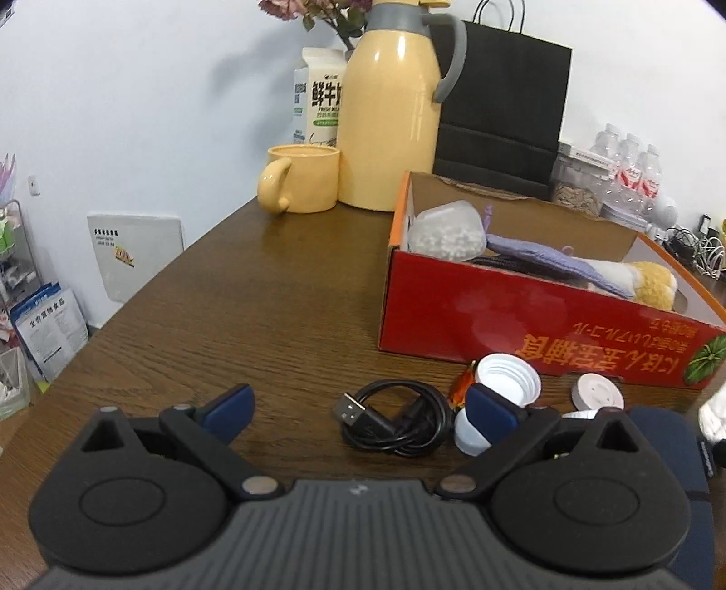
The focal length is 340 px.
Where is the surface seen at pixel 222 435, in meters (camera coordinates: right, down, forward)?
(-0.049, 0.047, 0.106)

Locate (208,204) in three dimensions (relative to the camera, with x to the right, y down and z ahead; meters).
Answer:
(-0.375, -0.243, 0.756)

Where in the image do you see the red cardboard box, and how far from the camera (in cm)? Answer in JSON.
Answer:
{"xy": [521, 317], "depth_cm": 17.9}

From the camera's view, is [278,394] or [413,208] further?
[413,208]

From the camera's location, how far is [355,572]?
38 millimetres

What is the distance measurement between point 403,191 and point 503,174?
1.125 ft

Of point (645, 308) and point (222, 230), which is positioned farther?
point (222, 230)

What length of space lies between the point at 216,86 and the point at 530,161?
663mm

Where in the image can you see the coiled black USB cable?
[397, 424]

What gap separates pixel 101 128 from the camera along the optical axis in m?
0.66

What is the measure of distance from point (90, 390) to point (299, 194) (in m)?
0.32

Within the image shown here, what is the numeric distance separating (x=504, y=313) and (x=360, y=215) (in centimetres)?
27.8

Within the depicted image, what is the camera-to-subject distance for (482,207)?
0.36 metres

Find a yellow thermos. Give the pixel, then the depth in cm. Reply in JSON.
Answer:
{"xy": [389, 113], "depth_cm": 37.0}

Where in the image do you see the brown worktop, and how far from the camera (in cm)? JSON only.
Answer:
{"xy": [226, 295], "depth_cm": 25.4}

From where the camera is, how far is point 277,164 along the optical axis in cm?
35.7

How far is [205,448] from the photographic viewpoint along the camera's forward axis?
71 millimetres

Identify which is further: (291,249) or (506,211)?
(506,211)

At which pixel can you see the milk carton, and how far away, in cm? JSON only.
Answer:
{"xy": [320, 97], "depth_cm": 43.9}

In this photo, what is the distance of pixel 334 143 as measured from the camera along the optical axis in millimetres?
483

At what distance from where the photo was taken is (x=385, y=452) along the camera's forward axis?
15.2 cm

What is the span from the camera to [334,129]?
468 millimetres

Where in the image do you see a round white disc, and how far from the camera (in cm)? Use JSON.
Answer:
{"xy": [596, 392], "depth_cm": 17.9}
